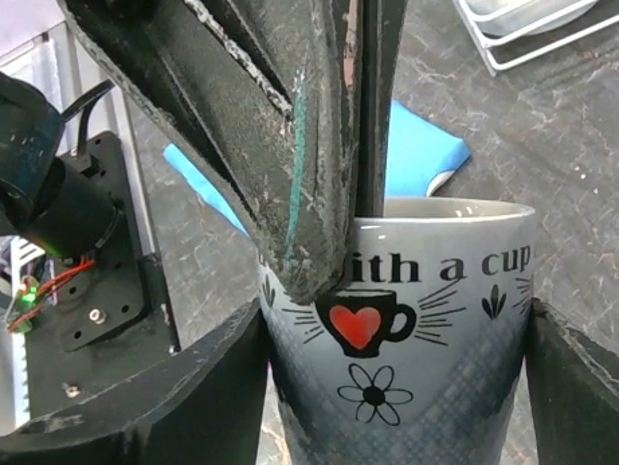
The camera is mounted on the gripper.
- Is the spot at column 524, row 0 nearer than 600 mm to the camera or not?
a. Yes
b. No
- a
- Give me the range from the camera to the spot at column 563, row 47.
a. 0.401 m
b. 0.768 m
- a
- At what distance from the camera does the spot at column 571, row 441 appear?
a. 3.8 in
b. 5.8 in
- a
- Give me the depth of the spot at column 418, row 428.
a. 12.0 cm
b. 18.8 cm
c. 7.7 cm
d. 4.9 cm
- a
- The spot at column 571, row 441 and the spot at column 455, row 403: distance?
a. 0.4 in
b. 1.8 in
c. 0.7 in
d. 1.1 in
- d
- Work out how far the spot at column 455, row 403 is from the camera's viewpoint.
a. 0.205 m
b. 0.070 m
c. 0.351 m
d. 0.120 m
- d
